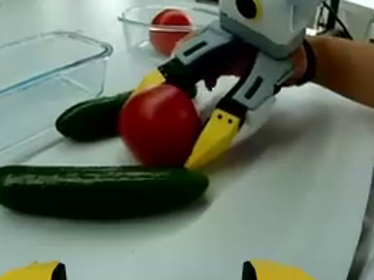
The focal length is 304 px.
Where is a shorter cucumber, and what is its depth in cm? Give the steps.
Location: (93, 116)
Edges: (92, 100), (100, 139)
Span in the image = √((100 - 92)² + (139 - 100)²) = 40 px
Real span ≈ 3.9 cm
Distance = focal length · real span / span in the image = 304 · 3.9 / 40 = 29.6 cm
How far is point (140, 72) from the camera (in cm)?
42.1
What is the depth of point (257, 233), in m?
0.190
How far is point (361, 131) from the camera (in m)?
0.297
